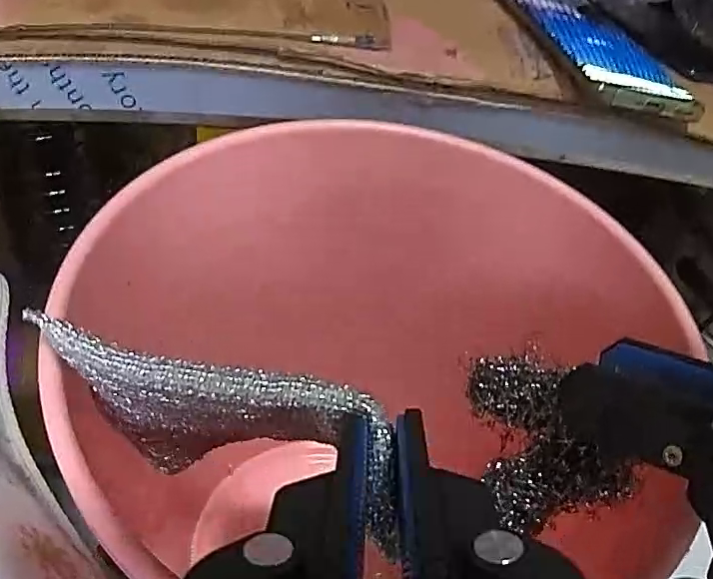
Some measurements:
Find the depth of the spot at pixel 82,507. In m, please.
0.131 meters
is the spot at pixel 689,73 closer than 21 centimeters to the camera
no
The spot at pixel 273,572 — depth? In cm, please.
7.7 centimeters
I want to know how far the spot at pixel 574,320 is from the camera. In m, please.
0.261 meters
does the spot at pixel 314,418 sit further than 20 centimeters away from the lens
no
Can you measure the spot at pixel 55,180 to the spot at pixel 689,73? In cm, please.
58.5 centimeters
